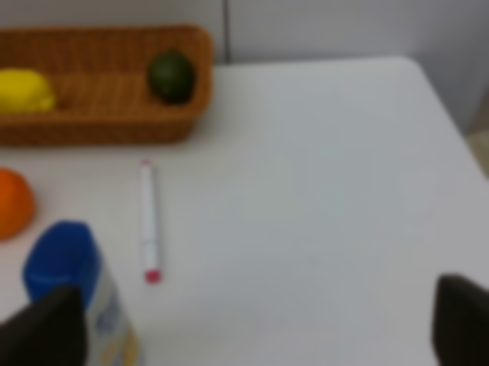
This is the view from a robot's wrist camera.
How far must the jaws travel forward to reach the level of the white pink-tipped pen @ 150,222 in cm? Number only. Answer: 30.5
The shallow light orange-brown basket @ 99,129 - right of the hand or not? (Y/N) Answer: N
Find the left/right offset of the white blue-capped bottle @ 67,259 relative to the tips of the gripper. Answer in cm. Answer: left by 9.4
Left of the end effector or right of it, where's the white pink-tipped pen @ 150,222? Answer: left
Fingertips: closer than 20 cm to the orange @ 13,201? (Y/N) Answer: N
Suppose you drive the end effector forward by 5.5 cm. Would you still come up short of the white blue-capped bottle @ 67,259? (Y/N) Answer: Y
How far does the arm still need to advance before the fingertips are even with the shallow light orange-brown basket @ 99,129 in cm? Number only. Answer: 39.8
